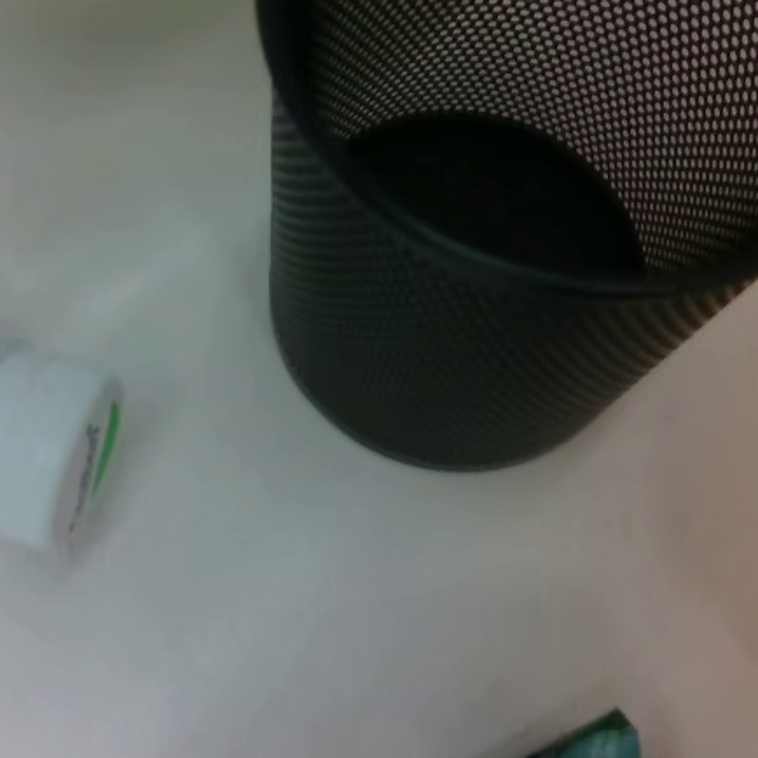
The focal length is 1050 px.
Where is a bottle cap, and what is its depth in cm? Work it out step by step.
Pixel: (34, 441)
Endpoints: (1, 537), (65, 360)
Span in pixels = √((65 − 1)² + (537 − 360)²) = 188 px
Real span ≈ 3.2 cm
Depth = focal length × real span / span in pixels = 1050 × 3.2 / 188 = 17.9 cm
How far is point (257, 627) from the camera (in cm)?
20.7
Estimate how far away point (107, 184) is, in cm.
23.5
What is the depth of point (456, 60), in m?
0.220
